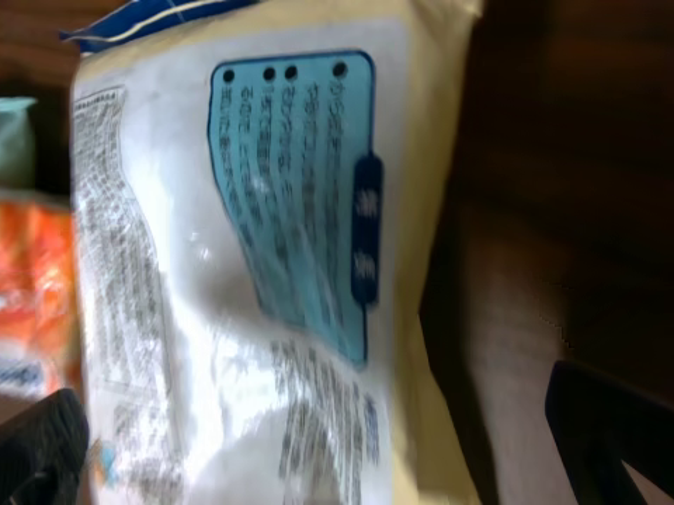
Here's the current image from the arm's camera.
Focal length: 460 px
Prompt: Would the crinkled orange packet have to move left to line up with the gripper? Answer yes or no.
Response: No.

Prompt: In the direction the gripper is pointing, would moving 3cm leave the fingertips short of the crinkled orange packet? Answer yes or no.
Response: Yes.

